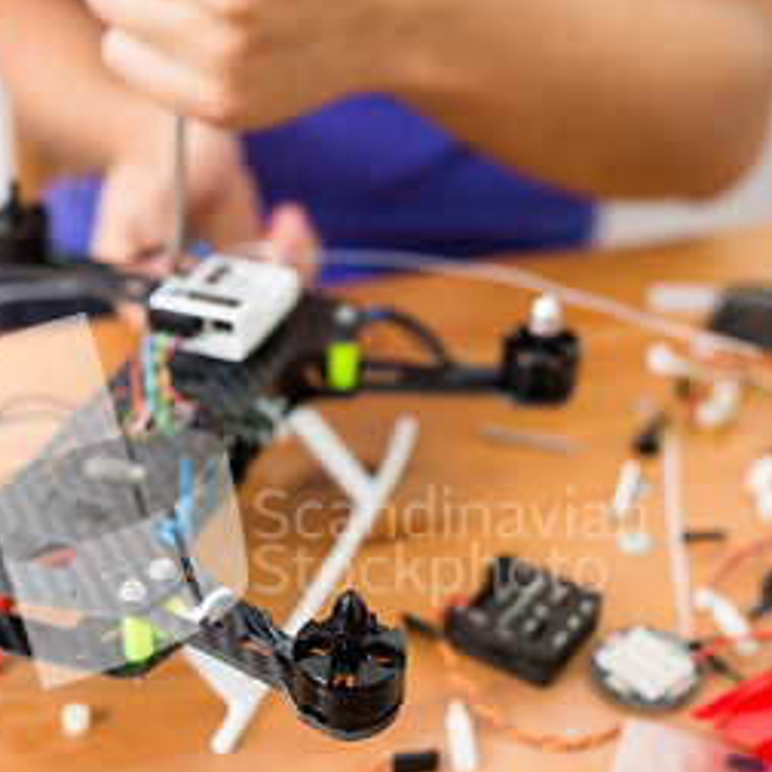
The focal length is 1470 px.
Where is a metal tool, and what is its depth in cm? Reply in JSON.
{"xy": [176, 197], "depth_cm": 46.1}
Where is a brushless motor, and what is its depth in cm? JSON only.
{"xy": [350, 669], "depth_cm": 33.8}
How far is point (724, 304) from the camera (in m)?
0.582
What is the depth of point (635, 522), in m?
0.484
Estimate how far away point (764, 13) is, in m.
0.604
